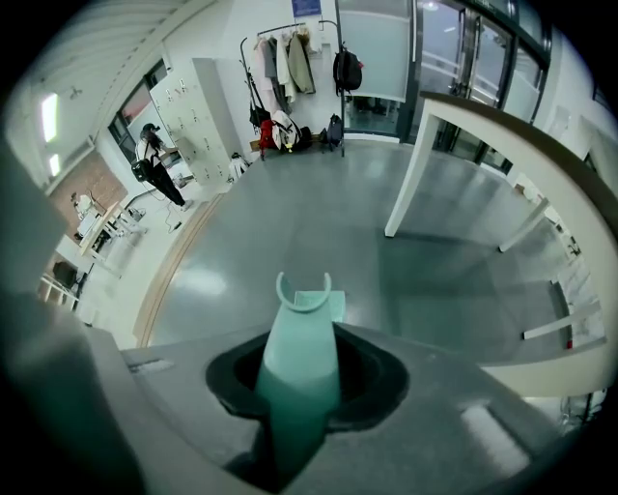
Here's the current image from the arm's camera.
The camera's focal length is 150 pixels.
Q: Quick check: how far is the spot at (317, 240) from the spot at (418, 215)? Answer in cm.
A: Best guess: 78.6 centimeters.
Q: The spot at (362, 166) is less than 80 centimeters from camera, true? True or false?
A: False.
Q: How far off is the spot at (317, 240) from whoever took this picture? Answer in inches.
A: I'd say 34.6 inches.
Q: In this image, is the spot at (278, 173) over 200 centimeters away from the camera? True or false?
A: False.
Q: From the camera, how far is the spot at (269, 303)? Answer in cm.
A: 69.9 centimeters from the camera.
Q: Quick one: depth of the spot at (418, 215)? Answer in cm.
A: It's roughly 92.7 centimeters from the lens.
